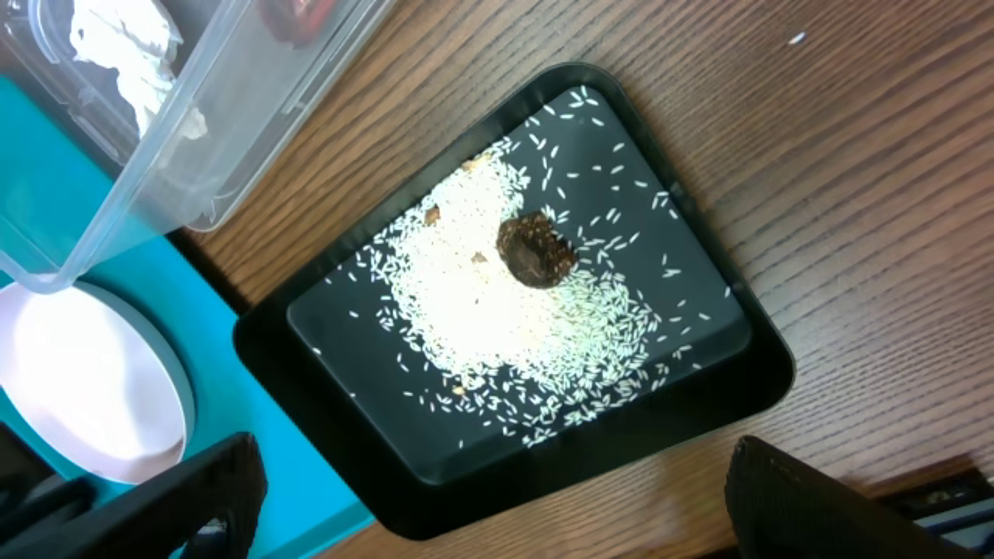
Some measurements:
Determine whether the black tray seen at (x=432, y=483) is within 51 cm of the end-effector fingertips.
yes
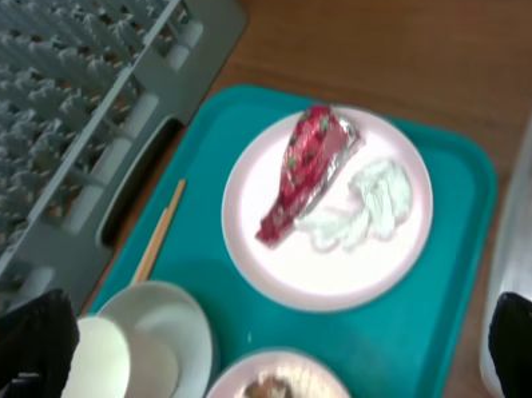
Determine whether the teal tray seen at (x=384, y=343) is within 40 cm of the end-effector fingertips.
yes
